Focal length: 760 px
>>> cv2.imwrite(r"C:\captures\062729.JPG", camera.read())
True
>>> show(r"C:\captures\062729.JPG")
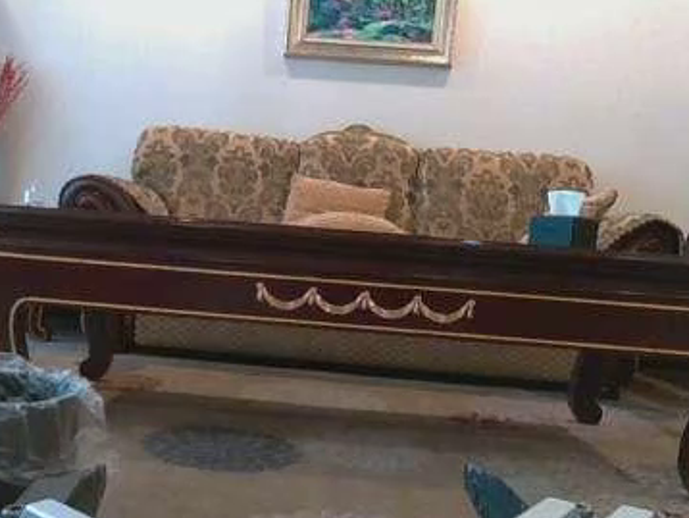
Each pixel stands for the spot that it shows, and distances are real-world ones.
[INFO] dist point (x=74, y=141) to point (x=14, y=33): 0.61 m.
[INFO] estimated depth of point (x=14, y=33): 3.65 m.
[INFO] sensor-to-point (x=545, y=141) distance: 3.79 m.
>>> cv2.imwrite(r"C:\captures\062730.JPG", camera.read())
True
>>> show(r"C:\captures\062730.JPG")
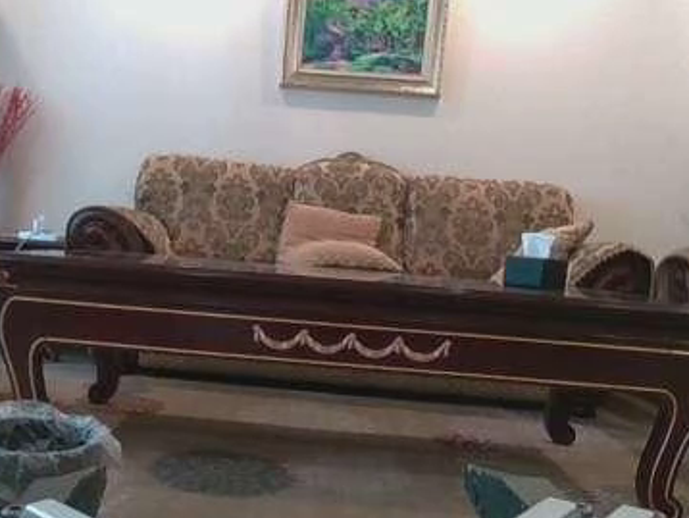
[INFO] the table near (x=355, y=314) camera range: 1.76 m.
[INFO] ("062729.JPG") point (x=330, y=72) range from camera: 3.74 m.
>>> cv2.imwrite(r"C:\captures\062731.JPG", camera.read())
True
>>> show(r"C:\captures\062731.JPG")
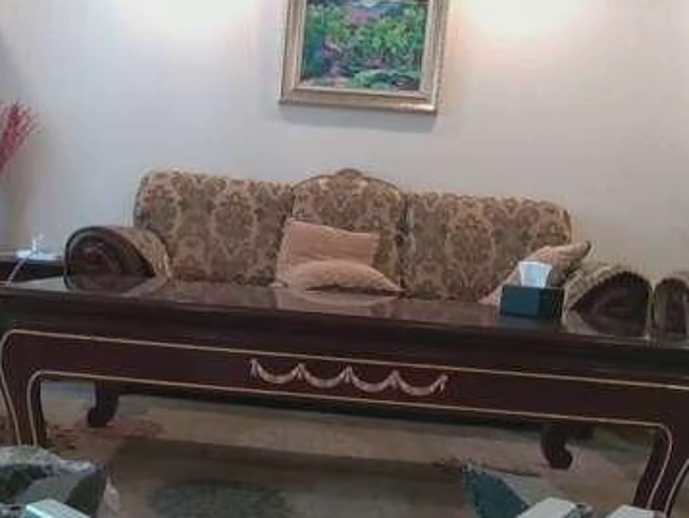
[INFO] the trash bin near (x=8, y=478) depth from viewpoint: 1.18 m.
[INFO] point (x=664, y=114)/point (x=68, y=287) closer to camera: Point (x=68, y=287).
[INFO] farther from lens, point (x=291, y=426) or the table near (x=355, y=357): Point (x=291, y=426).
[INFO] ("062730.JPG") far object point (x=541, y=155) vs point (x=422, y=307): Point (x=541, y=155).
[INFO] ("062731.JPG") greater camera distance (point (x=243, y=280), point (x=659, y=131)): Point (x=659, y=131).
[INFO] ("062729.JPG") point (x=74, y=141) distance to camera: 3.67 m.
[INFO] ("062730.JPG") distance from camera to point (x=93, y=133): 3.83 m.
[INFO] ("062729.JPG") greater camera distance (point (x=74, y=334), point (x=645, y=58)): Point (x=645, y=58).
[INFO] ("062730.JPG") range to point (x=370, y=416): 2.65 m.
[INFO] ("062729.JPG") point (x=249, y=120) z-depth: 3.72 m.
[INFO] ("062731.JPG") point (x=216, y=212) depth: 3.56 m.
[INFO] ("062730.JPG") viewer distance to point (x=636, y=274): 3.02 m.
